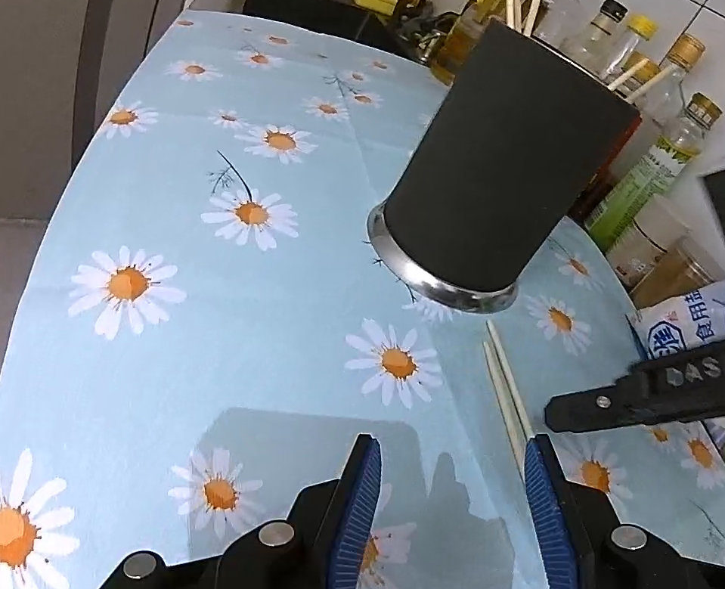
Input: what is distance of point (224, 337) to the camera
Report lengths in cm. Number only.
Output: 22
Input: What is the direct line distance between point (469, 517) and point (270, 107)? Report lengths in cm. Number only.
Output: 38
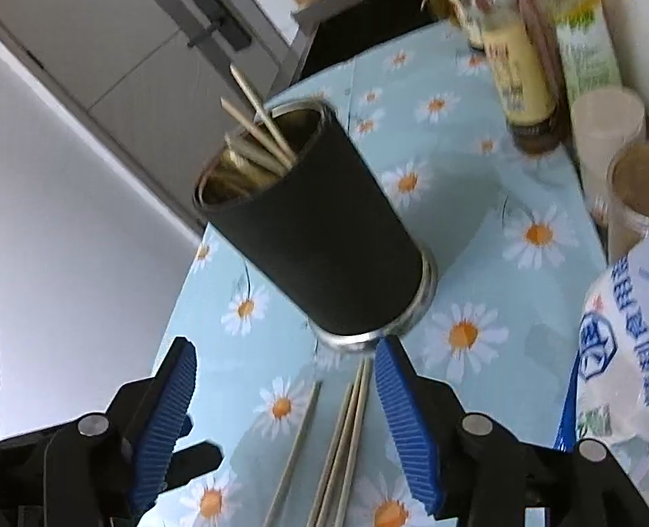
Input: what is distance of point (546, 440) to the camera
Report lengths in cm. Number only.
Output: 21
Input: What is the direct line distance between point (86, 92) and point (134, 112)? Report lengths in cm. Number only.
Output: 23
